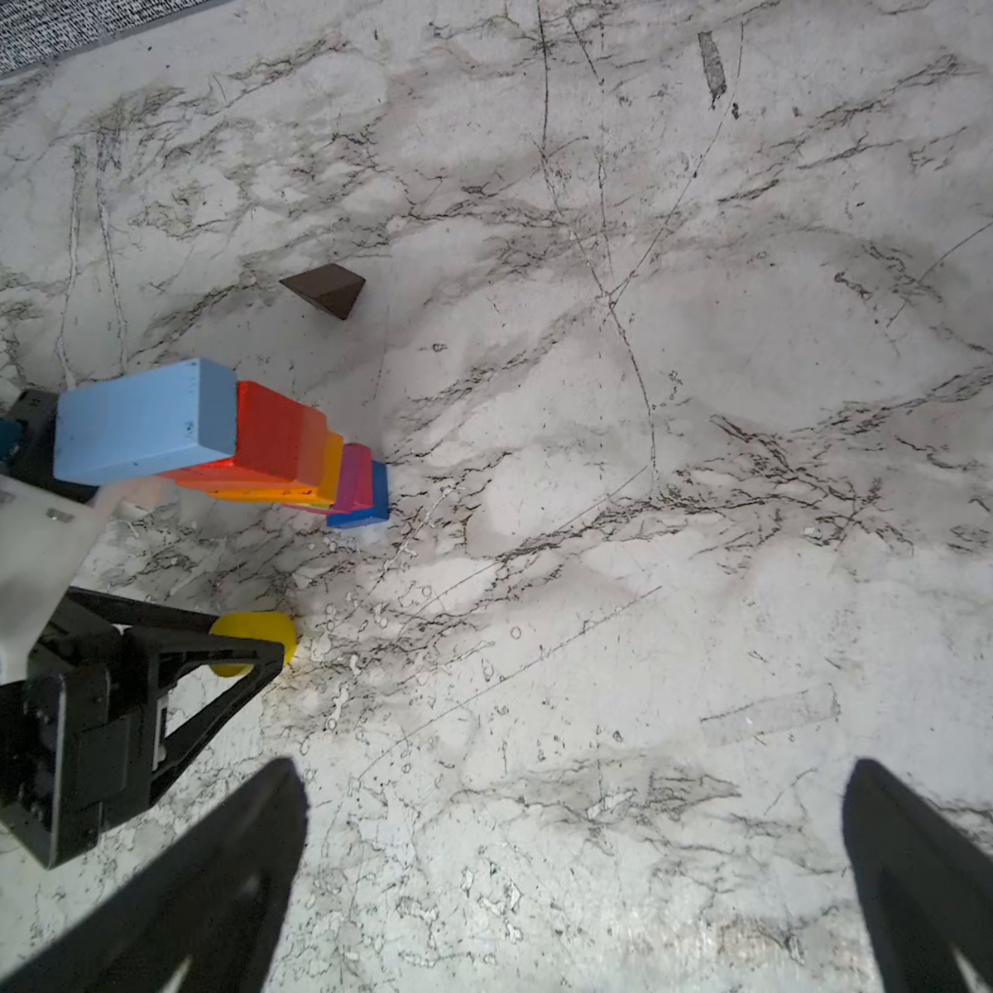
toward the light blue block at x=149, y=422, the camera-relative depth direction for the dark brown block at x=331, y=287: closer
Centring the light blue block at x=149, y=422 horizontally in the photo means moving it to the right.
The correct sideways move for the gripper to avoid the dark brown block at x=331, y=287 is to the right.
